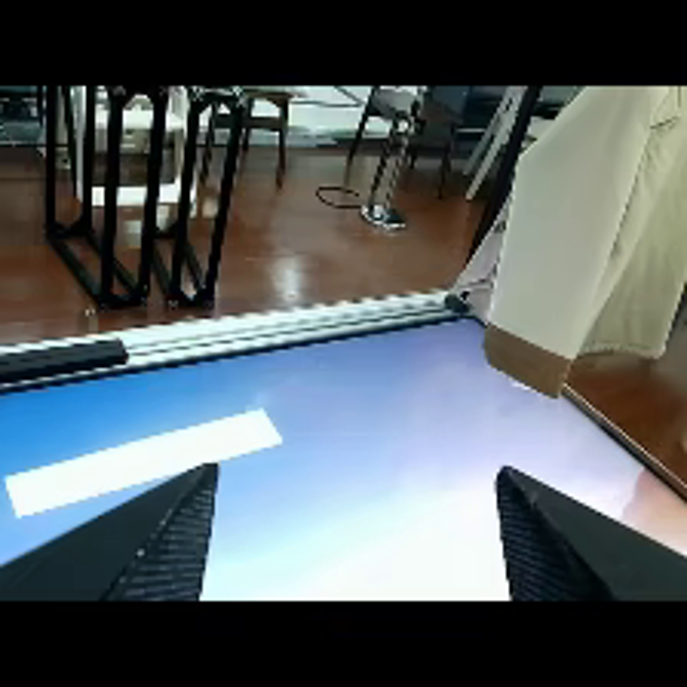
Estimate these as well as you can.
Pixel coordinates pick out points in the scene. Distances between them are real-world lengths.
Prompt: What distance separates pixel <170, 427> from pixel <375, 338>? Reply in plain English.
Response: I'd say 41 cm.

Prompt: which one is more distant pixel <93, 400> or pixel <427, 262>
Reply in plain English.
Response: Pixel <427, 262> lies farther out.

Prompt: how far away is pixel <375, 338> from the camera in this shot
Reply in plain English.
Response: 121 cm, roughly.

Prompt: For this image, is pixel <170, 427> less than 40 cm away from the camera? Write 1 for yes and 0 for no.
Response: 0

Prompt: Give the depth of pixel <302, 182> relative to the camera. Reply in plain English.
Response: It's about 359 cm away.

Prompt: closer one? pixel <249, 234> / pixel <216, 544>
Reply in plain English.
Response: Going with pixel <216, 544>.

Prompt: What's the straight distance from pixel <93, 400> over to pixel <427, 262>? Reply in plain English.
Response: My estimate is 237 cm.

Prompt: Between pixel <249, 234> and pixel <302, 182>, what's the distance? Reply in plain English.
Response: Looks like 72 cm.

